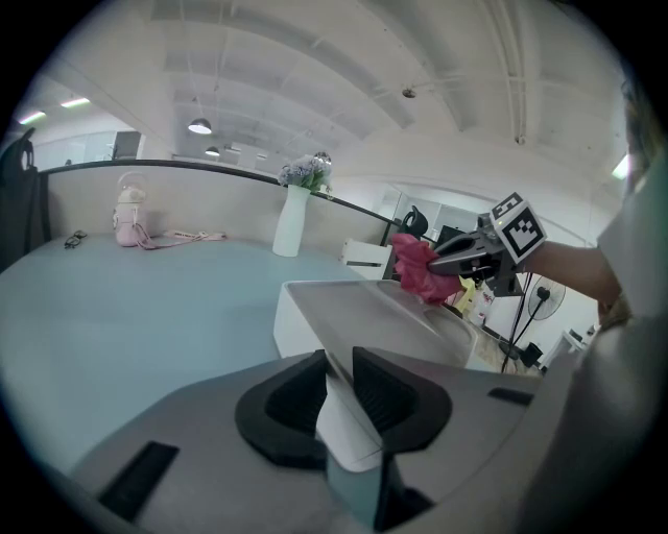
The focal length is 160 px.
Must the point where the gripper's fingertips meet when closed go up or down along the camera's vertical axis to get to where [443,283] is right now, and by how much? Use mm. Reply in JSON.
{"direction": "up", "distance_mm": 28}

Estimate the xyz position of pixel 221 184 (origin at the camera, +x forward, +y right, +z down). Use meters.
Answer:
(0.446, -0.404, -0.301)

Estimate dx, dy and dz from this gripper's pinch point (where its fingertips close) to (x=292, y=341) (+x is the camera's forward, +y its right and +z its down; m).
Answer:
(0.035, -0.050, 0.019)

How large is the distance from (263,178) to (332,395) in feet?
2.212

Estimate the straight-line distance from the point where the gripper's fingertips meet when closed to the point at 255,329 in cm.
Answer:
16.5

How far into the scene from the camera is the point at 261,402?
0.150 feet

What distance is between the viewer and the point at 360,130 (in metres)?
3.272

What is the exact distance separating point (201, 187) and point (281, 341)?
0.594m

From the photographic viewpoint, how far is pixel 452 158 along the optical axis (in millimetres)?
2198

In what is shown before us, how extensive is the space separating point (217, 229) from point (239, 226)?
8.4 centimetres

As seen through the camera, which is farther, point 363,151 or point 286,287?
point 363,151

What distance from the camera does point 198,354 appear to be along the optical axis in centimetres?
13.8

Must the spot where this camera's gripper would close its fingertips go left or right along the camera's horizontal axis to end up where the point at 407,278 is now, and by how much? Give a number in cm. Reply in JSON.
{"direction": "right", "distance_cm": 12.4}

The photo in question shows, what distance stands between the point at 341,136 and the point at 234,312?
16.532ft

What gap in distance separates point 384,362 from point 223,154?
252.62 inches

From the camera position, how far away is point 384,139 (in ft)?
10.310

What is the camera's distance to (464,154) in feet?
6.645

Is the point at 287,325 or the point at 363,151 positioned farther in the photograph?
the point at 363,151

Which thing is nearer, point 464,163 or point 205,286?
point 205,286

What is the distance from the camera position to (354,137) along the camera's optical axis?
353.7 centimetres

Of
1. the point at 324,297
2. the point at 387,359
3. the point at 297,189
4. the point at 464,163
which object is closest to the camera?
the point at 387,359

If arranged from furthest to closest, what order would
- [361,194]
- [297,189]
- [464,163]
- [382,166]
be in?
[361,194], [382,166], [464,163], [297,189]

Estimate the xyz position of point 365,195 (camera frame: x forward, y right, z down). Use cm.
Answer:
(390.4, 80.4, -194.4)

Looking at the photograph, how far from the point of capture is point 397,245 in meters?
0.284

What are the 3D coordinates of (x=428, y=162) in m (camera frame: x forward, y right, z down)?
(2.541, 1.879, -2.159)

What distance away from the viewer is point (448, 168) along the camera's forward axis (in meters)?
2.296

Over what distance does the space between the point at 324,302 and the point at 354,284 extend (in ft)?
0.219
